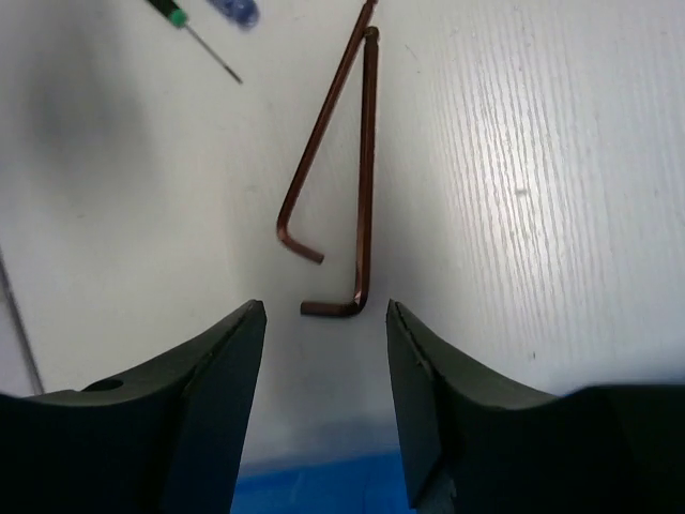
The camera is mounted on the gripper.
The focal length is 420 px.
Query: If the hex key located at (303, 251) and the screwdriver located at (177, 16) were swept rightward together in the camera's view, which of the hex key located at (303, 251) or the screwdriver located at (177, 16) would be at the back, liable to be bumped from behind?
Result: The screwdriver.
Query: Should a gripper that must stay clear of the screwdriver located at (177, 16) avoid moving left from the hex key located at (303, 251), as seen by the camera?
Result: Yes.
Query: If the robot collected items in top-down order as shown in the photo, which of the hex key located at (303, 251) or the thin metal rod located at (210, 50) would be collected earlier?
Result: The thin metal rod.
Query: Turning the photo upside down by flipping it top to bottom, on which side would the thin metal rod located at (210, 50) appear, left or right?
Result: Left.
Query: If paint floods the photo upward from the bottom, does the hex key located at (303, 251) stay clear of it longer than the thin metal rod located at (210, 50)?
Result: No.
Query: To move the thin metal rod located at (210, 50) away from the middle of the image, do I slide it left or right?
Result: Left.
